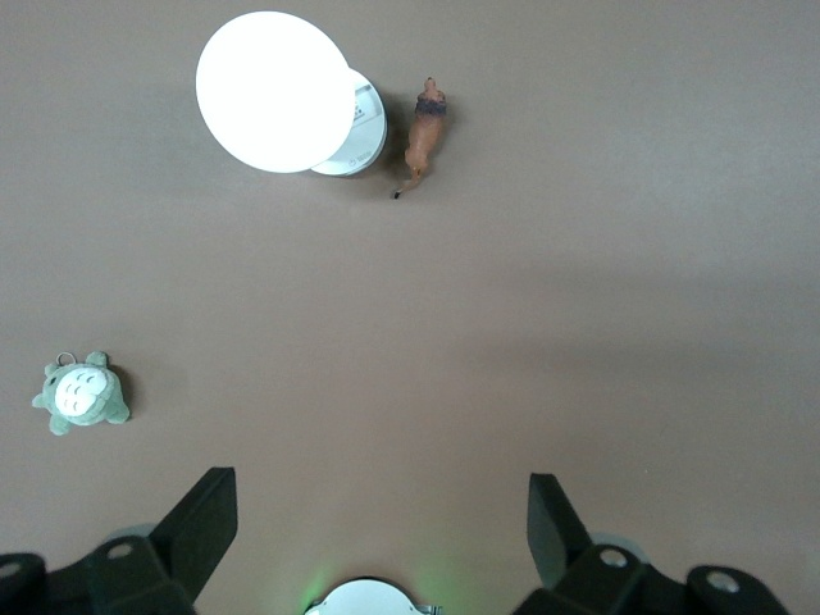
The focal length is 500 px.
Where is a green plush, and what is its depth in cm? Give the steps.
Location: (81, 393)
Edges: (33, 400), (120, 383)
Apparent size = √((120 - 33)² + (400 - 383)²) = 89 px
Physical size ≈ 11.6 cm
Distance from the camera = focal length × physical size / apparent size = 500 × 11.6 / 89 = 65.2 cm
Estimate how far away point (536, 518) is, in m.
0.14
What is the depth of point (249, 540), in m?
0.71
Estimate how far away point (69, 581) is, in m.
0.10
